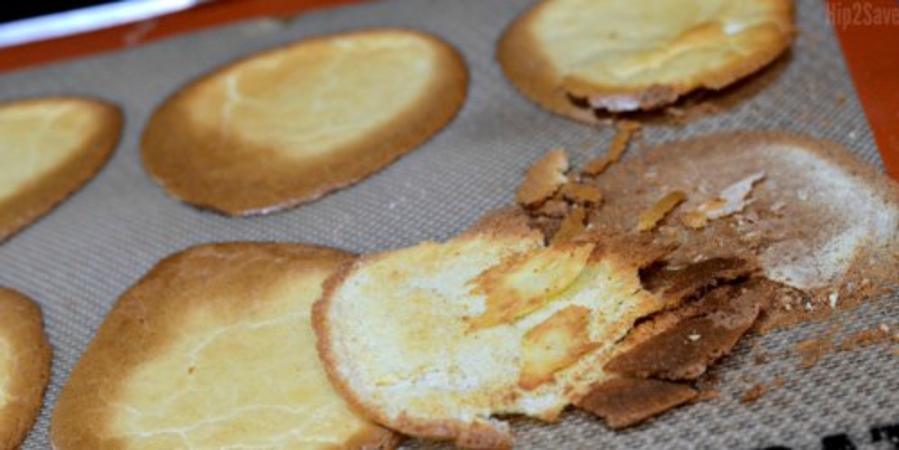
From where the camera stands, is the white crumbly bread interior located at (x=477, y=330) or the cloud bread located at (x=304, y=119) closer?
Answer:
the white crumbly bread interior
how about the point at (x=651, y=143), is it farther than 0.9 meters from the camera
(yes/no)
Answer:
no
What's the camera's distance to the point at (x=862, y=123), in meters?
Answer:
0.444 meters
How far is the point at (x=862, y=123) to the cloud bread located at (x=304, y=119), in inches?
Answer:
6.4 inches
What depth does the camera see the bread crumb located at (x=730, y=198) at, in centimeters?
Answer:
42.9 centimeters
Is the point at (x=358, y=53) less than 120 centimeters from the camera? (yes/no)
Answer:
yes
